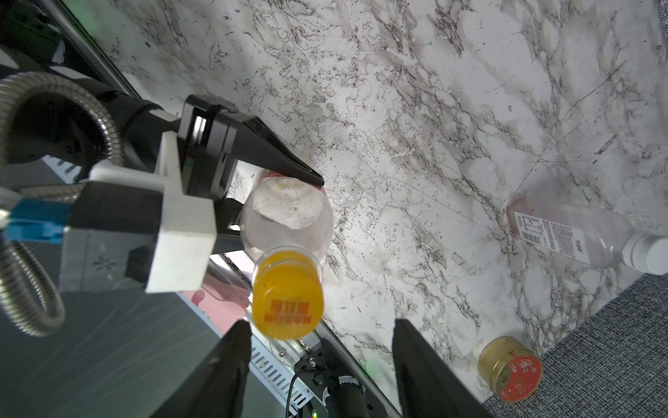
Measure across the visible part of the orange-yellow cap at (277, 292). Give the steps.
Physical size ≈ 3.0 cm
Endpoints: (252, 293), (322, 291)
Size in the image = √((322 − 252)² + (293 − 291)²) = 70 px
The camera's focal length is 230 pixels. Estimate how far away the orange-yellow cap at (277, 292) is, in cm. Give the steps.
Depth = focal length × physical size / size in the image = 230 × 3.0 / 70 = 9.9 cm
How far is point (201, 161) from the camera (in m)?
0.161
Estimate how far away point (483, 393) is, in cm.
46.2
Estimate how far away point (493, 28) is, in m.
0.329
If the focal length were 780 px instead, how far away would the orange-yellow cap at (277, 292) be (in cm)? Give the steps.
Depth = focal length × physical size / size in the image = 780 × 3.0 / 70 = 33.4 cm
